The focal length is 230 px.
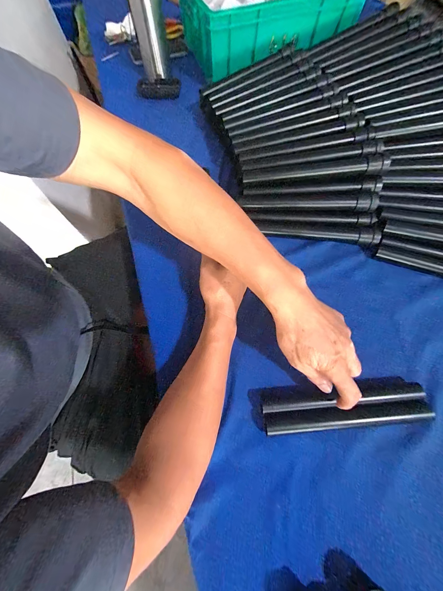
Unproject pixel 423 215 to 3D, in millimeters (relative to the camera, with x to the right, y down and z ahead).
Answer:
(349, -137, 397)

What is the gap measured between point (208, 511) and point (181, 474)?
92 millimetres

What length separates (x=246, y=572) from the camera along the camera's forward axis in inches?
10.21

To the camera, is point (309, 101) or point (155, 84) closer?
point (309, 101)

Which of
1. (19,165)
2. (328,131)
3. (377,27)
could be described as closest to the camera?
(19,165)

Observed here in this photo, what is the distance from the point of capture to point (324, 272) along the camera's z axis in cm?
41.7

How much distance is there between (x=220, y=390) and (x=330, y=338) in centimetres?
14.6

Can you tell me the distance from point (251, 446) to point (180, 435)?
113 millimetres

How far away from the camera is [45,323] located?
27.3 cm

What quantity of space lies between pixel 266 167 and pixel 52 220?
0.730m

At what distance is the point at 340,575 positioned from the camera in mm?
250

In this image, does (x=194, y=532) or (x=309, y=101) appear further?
(x=309, y=101)

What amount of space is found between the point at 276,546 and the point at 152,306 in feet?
1.236

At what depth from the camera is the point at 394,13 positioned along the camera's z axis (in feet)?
1.698

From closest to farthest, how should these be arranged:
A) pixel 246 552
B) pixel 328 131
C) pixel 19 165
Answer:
pixel 19 165 → pixel 246 552 → pixel 328 131

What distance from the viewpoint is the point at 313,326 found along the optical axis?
0.840 ft

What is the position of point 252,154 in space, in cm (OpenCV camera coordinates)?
(5.9, -27.0, 43.9)

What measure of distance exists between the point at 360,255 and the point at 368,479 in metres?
0.335

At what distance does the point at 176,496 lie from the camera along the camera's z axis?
0.750 ft

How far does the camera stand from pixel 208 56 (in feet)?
1.854

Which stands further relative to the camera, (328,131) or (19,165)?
(328,131)

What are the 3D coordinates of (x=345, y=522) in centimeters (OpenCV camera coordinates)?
(14.6, 26.7, 27.1)

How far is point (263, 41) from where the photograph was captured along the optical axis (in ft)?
1.834
